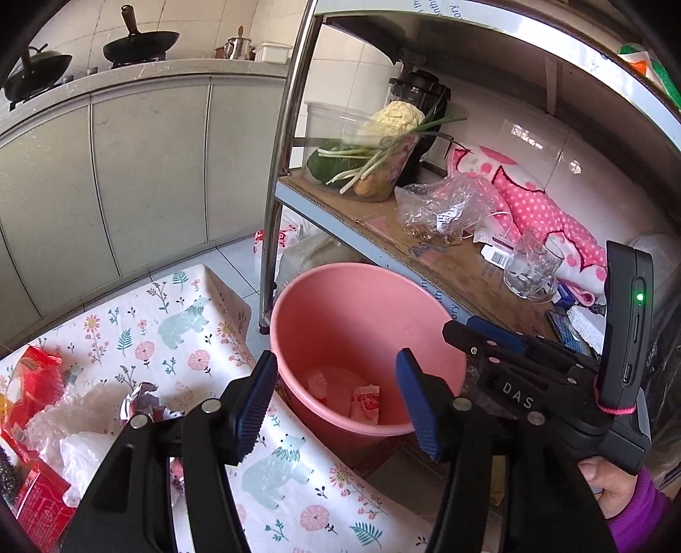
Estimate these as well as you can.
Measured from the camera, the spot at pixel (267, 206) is 0.535 m away.
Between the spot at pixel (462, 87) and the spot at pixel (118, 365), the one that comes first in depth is the spot at pixel (118, 365).
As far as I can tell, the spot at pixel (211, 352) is 0.218 m from the camera.
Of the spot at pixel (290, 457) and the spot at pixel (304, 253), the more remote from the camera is the spot at pixel (304, 253).
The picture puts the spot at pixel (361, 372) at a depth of 0.467 m.
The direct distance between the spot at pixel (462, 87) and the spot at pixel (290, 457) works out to 0.803 m.
